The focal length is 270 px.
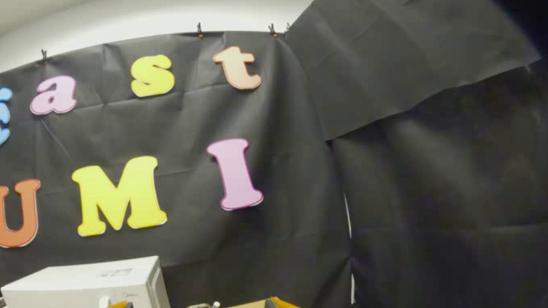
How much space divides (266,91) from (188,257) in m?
0.864

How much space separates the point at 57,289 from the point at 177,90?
3.234 ft

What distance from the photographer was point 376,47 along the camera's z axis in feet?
2.638

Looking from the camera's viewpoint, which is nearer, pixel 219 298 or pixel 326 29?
pixel 219 298

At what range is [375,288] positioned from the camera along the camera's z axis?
2.776 ft

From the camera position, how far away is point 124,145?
3.001ft

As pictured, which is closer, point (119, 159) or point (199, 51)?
point (119, 159)

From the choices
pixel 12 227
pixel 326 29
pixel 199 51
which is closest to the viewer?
pixel 12 227

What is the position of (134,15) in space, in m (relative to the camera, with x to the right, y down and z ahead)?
(-0.777, -1.110, 1.317)

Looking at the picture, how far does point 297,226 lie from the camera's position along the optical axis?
3.289 feet

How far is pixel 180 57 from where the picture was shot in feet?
3.729

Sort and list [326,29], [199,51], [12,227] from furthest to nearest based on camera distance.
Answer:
1. [199,51]
2. [326,29]
3. [12,227]

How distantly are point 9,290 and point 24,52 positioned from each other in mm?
1672

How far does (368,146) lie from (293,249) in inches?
21.09

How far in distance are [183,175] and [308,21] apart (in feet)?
3.363

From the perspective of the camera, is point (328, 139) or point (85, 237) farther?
point (328, 139)

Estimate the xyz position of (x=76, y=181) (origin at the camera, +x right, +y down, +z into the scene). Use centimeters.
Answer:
(-75.1, 9.5, 78.3)

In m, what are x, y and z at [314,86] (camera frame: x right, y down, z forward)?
(0.204, -0.358, 1.172)

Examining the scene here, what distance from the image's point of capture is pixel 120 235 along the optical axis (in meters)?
0.781

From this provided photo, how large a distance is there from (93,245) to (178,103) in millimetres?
754

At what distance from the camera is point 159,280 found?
60.3cm

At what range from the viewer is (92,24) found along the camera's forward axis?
1.197 m

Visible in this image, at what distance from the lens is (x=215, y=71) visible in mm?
1148
